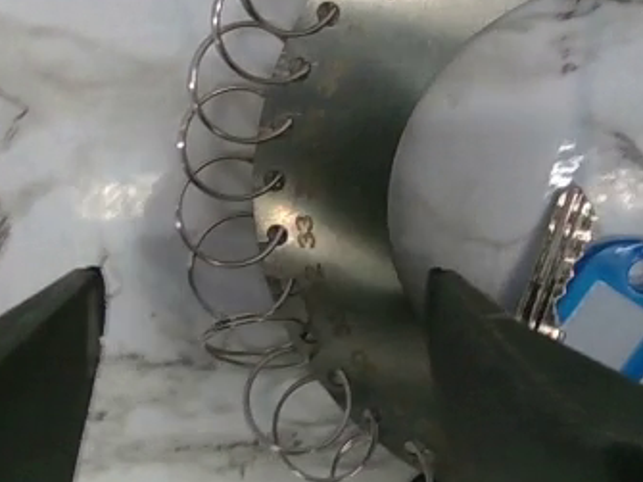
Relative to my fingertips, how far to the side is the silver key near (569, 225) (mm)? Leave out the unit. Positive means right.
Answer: 59
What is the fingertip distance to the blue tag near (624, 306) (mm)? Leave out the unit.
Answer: 71
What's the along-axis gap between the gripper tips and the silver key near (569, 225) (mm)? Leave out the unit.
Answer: 7
